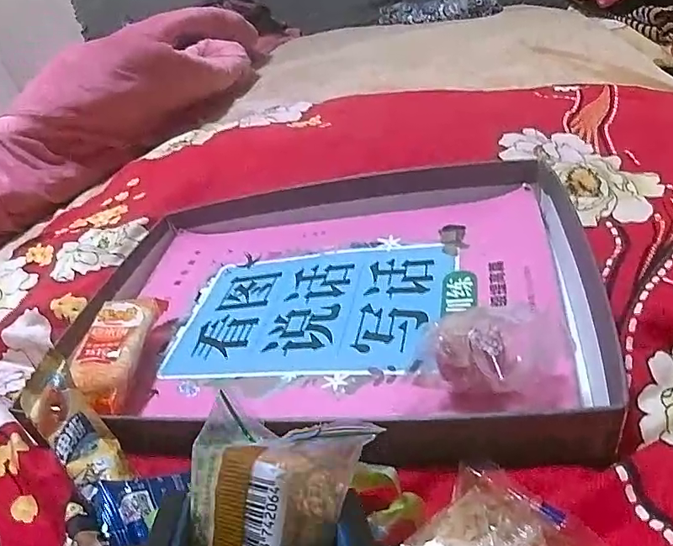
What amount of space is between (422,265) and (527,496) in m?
0.174

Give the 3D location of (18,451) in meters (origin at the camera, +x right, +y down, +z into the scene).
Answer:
(-0.170, 0.091, 0.227)

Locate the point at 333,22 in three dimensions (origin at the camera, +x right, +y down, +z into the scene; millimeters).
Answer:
(20, -1014, 1907)

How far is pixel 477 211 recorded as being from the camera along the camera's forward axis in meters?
0.343

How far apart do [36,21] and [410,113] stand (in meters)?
2.673

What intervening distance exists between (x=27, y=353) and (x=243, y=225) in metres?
0.203

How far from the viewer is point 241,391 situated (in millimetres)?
253

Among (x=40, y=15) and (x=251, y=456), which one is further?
(x=40, y=15)

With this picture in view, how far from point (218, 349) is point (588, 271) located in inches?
8.09

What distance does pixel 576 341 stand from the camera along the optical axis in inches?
8.77

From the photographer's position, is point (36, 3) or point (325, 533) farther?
point (36, 3)

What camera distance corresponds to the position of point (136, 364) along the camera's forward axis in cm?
27.0

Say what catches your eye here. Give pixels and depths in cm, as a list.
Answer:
- barcode (269,516): 9.0 cm
- pink quilt (34,154): 72.8 cm

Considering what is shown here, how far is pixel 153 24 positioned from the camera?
112.9 centimetres

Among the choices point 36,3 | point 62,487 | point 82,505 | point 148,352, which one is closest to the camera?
point 82,505

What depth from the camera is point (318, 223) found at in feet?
1.279

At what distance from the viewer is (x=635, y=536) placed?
136mm

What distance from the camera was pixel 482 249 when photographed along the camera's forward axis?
1.014 feet
